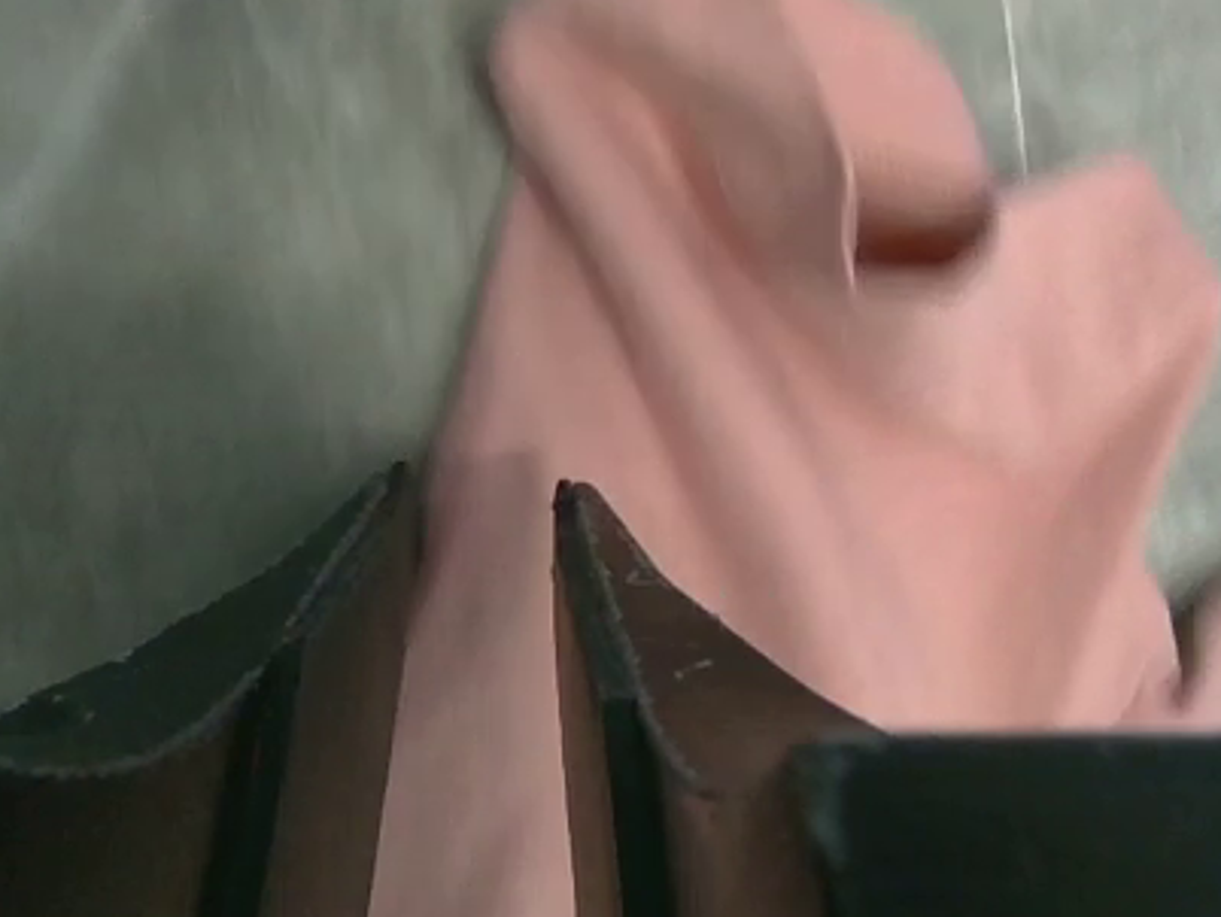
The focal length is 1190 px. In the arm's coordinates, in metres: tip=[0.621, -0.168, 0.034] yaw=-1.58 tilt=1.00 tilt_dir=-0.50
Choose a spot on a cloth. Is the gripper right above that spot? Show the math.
Cloth: at (879, 387)
Where the gripper would land: (445, 496)
Gap right in the picture ≈ 0.072 m
Gap up in the picture ≈ 0.013 m
Picture right, in the arm's axes = (cos(yaw), sin(yaw)) = (cos(-1.58), sin(-1.58)) = (-0.009, -1.000)
Picture up, in the arm's axes = (-sin(yaw), cos(yaw)) = (1.000, -0.009)
Move = gap right × picture right + gap up × picture up = 0.072 × (-0.009, -1.000) + 0.013 × (1.000, -0.009) = (0.012, -0.072) m
New position = tip + move = (0.621, -0.168) + (0.012, -0.072) = (0.633, -0.240) m
Distance to move = √(0.012² + (-0.072)²) = 0.073 m
Lined up (within 0.02 m)? 0.073 ≥ 0.02, so no
